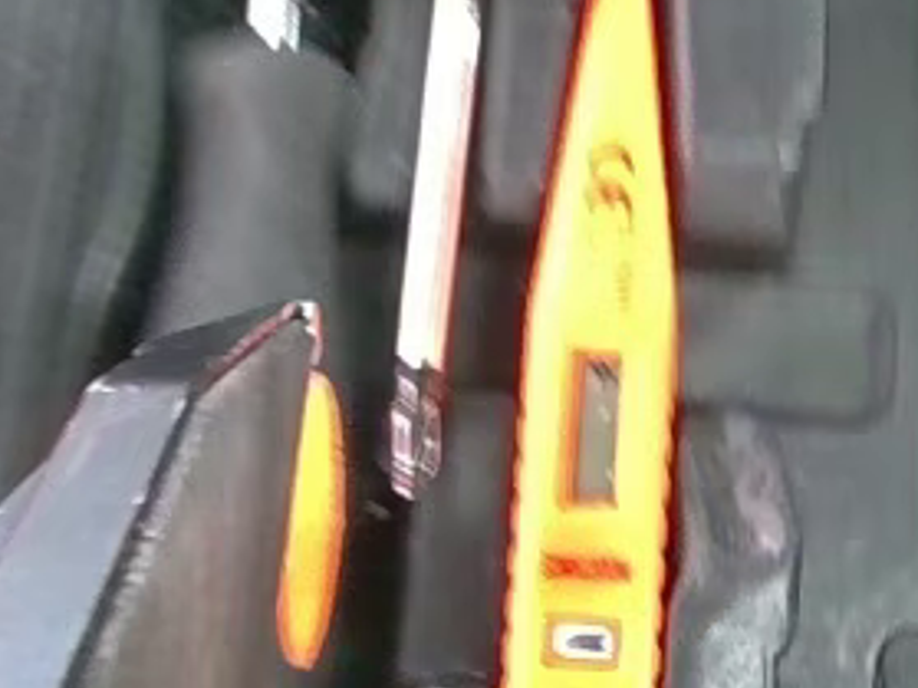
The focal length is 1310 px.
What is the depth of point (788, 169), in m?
0.160
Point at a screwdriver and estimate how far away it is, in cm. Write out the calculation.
Pixel: (603, 301)
Opposite edges: (528, 324), (675, 332)
Span in pixels = sqrt((675 - 528)^2 + (332 - 324)^2) = 147 px
Real span ≈ 1.7 cm
Depth = focal length * real span / span in pixels = 1310 * 1.7 / 147 = 15.1 cm
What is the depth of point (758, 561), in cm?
14.8
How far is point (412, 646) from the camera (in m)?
0.147
